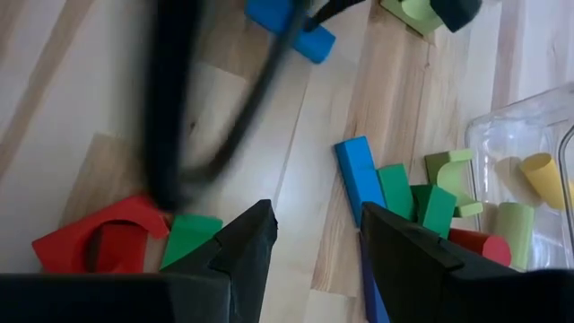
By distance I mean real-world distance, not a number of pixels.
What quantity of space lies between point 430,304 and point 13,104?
0.238 meters

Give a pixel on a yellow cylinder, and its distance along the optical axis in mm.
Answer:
[543, 175], 306 mm

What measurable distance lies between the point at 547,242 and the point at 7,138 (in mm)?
505

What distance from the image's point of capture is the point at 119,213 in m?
0.161

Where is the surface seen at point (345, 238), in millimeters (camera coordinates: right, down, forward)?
(45, 62, 243)

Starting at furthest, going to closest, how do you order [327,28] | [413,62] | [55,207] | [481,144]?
[481,144] > [413,62] > [327,28] > [55,207]

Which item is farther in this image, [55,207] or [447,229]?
[447,229]

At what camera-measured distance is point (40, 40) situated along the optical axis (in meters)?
0.182

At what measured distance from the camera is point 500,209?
29.7 cm

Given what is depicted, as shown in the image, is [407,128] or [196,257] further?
[407,128]

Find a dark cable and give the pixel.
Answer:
(179, 107)

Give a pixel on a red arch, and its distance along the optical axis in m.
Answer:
(67, 248), 0.151 m

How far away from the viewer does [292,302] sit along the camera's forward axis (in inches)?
8.68

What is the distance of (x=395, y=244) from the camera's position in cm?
7.9

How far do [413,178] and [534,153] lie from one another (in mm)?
168

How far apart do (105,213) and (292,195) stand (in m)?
0.127

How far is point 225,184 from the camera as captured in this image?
0.213 metres

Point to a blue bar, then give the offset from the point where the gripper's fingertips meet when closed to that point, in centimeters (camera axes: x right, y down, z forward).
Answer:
[360,179], offset (4.6, -0.5, 12.8)

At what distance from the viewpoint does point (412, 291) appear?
0.071 metres

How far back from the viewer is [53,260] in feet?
0.488

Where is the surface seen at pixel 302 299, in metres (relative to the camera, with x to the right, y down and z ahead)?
(0.009, 0.105, 0.223)
